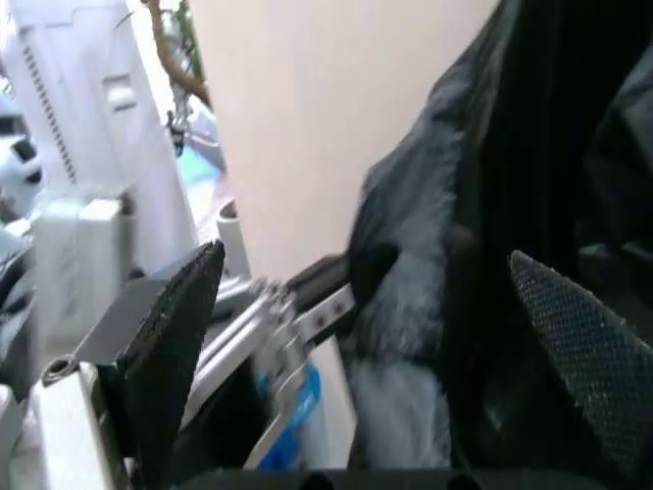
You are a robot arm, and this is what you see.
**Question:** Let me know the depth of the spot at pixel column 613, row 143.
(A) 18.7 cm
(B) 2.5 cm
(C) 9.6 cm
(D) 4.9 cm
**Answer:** (A)

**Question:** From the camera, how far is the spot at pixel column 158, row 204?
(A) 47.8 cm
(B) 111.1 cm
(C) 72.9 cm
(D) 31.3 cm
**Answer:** (B)

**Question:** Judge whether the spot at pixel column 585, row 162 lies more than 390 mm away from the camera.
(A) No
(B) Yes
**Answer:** (A)

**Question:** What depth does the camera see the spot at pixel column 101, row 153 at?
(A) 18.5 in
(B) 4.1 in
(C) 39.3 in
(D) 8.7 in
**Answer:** (C)

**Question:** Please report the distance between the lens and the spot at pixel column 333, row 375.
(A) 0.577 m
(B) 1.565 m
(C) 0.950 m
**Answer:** (A)

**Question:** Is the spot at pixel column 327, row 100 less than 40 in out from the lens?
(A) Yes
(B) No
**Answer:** (A)

